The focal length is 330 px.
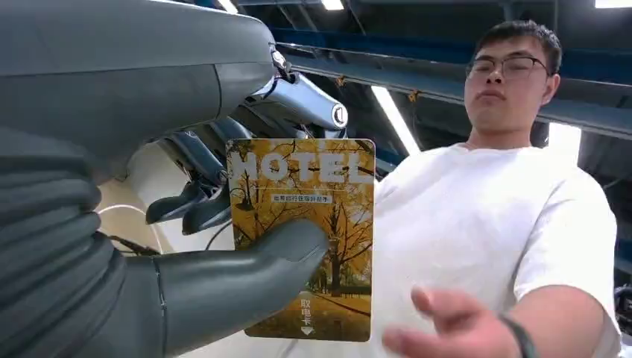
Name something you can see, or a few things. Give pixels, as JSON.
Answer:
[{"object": "yellow autumn-tree card", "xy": [349, 231]}]

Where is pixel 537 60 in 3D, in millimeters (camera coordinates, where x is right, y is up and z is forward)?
(393, 215, 565)

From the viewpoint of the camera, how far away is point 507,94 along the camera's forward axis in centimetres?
58.5

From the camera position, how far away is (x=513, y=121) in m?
0.60

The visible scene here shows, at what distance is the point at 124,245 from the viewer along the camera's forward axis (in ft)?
2.21

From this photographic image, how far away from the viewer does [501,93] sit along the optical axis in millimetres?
587

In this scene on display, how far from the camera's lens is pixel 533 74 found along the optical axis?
1.868 ft

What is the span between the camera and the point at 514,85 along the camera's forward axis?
1.897ft

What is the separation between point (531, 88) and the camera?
57.6 centimetres

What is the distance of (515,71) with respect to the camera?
0.57 metres
